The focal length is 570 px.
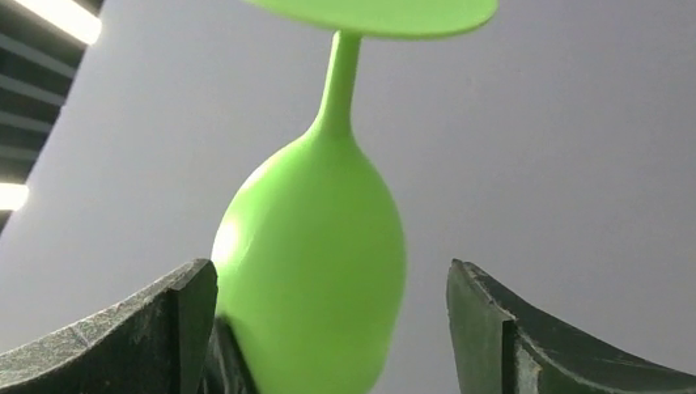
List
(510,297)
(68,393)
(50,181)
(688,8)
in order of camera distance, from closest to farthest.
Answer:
(68,393), (510,297), (688,8), (50,181)

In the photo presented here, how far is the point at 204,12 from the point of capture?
0.607 metres

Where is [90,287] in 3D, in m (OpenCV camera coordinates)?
(-0.288, 0.101, 0.633)

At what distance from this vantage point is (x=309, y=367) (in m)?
0.208

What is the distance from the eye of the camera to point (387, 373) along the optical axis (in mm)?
607

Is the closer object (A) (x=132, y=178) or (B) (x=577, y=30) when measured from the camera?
(B) (x=577, y=30)

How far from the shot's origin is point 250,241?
0.649 feet

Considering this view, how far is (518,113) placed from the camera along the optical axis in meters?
0.579

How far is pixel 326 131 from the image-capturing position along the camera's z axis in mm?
186

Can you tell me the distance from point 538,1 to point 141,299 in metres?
0.559

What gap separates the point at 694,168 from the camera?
56.8 centimetres

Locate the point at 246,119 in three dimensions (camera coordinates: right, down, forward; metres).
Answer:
(-0.108, -0.082, 0.605)

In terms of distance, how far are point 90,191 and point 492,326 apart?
24.29 inches

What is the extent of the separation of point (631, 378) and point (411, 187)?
20.73 inches

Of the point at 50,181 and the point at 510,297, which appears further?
the point at 50,181

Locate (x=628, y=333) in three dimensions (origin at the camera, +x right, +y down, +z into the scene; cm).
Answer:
(29.2, 14.2, 58.3)

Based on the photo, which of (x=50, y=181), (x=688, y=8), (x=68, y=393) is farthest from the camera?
(x=50, y=181)

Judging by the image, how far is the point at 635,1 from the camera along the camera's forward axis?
0.564 metres

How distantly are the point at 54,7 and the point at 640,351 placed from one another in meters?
2.991

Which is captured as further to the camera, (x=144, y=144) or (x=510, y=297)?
(x=144, y=144)

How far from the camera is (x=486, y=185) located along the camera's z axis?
0.586 meters

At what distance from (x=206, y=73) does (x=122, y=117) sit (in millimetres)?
106

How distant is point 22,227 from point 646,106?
68.5cm
